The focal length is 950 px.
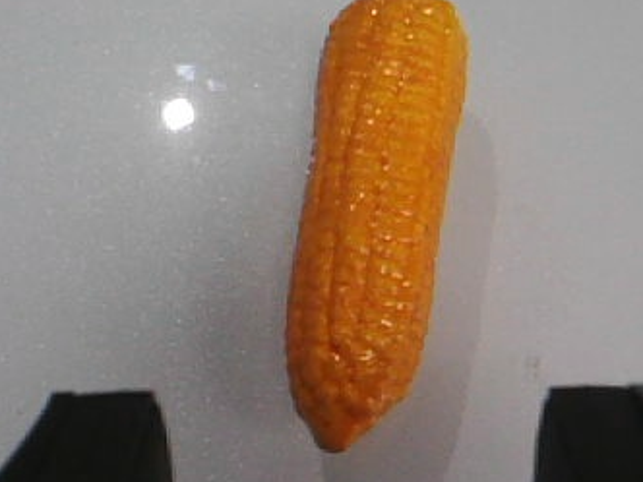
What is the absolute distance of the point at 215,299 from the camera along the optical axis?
289mm

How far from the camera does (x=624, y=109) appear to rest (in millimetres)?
307

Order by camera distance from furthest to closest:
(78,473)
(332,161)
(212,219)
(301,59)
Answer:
(301,59), (212,219), (332,161), (78,473)

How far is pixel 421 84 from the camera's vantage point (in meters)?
0.263

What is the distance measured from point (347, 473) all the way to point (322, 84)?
110mm

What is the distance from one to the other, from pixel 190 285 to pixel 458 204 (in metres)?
0.086

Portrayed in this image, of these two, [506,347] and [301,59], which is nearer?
[506,347]

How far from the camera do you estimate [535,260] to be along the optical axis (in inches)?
11.37

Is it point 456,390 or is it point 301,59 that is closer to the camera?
point 456,390

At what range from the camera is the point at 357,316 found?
23.7 centimetres

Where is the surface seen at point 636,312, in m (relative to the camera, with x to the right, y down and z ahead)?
(0.092, 0.021, 0.281)

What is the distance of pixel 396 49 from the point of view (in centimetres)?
26.7

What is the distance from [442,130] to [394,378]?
72mm

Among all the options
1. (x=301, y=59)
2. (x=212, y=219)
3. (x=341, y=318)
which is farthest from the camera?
(x=301, y=59)

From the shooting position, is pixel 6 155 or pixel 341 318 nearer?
pixel 341 318

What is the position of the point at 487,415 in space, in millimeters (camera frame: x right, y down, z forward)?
(47, 49, 271)

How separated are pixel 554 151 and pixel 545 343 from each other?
0.064 meters

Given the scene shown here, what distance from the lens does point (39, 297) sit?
29.2 cm

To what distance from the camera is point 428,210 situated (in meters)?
0.254

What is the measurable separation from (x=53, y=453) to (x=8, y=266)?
0.209 meters

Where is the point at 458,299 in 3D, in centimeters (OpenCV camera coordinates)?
(4.1, 1.7, 28.5)

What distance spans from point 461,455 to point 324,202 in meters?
0.081

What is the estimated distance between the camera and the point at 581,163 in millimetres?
301
